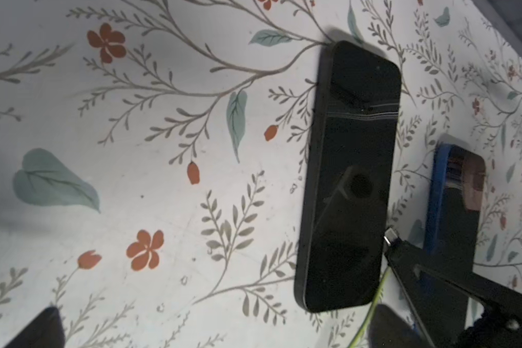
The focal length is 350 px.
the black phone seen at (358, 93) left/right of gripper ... Right.
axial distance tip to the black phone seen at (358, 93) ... 0.137 meters.
